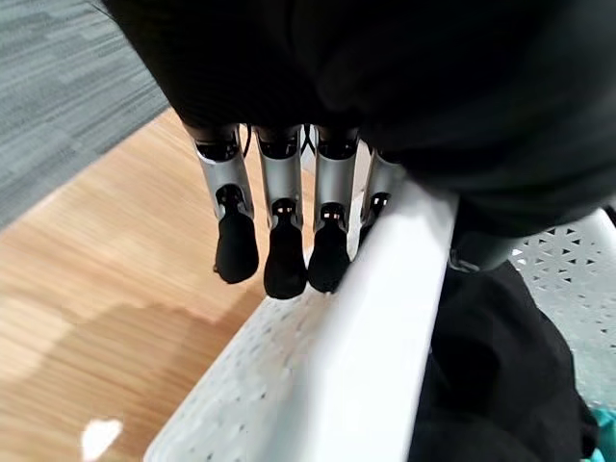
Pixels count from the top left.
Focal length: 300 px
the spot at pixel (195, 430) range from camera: 15.9cm
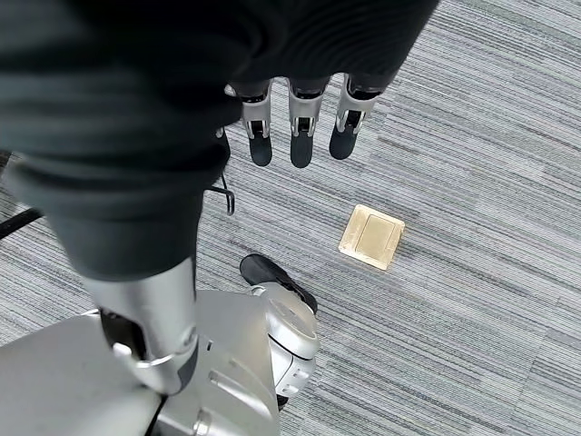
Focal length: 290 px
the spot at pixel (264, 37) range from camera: 5.9cm
